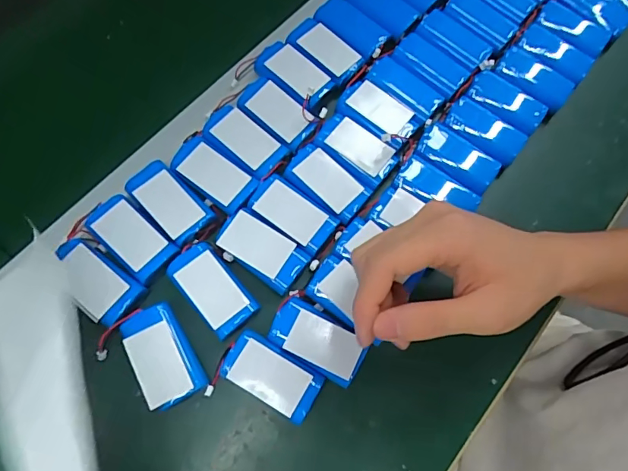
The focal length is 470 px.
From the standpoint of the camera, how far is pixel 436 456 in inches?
12.70

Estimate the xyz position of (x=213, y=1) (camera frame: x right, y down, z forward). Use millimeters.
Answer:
(-132, -306, 614)

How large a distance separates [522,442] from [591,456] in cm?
7.7

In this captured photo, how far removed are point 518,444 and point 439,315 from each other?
18.9 centimetres

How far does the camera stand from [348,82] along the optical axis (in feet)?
1.301

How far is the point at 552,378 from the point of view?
418mm

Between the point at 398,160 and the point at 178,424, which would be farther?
the point at 398,160

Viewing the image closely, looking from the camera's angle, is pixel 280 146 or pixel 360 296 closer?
pixel 360 296

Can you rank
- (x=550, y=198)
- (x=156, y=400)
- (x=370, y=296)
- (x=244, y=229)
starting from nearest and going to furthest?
(x=370, y=296) < (x=156, y=400) < (x=244, y=229) < (x=550, y=198)

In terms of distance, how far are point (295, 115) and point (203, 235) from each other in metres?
0.120

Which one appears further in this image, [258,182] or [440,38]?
[440,38]

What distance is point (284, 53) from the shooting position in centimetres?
39.5

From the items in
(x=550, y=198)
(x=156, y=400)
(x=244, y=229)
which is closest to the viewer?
(x=156, y=400)

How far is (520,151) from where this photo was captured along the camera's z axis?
0.384m

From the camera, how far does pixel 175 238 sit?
0.344 metres

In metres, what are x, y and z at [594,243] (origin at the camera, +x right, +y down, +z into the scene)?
(0.188, 0.005, 0.309)

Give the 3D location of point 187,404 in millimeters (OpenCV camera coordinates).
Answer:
(-86, 116, 323)

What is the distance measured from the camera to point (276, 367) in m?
0.318

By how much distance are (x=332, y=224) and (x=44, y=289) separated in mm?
206

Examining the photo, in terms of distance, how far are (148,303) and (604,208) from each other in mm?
376

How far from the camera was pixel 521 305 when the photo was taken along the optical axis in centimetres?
26.2

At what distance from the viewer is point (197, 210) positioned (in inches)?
13.77

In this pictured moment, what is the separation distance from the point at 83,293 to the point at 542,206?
0.358 metres
